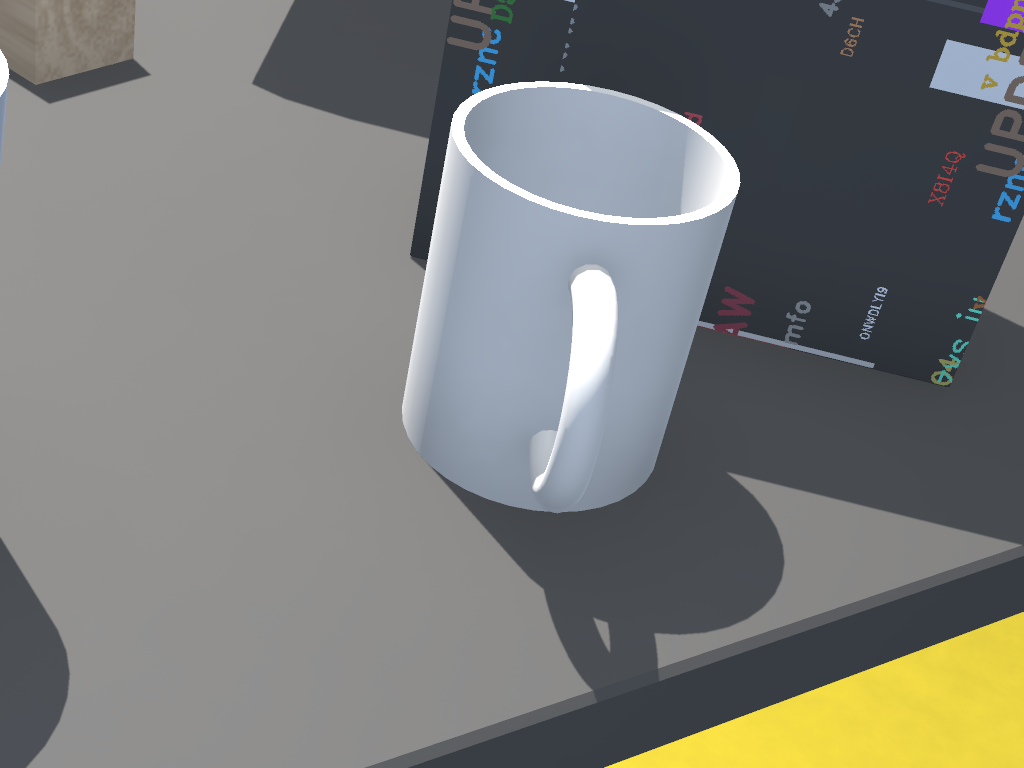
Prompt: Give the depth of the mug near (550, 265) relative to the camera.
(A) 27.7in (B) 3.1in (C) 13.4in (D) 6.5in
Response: (C)

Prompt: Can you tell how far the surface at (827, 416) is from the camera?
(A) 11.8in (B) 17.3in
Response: (B)

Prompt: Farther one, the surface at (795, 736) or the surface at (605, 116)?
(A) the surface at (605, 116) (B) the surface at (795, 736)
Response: (B)

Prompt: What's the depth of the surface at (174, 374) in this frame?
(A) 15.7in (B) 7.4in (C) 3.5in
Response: (A)

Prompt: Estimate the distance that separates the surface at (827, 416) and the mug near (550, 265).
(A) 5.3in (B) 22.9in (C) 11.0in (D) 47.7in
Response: (A)

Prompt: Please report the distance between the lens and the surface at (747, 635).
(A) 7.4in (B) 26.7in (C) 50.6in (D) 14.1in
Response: (D)

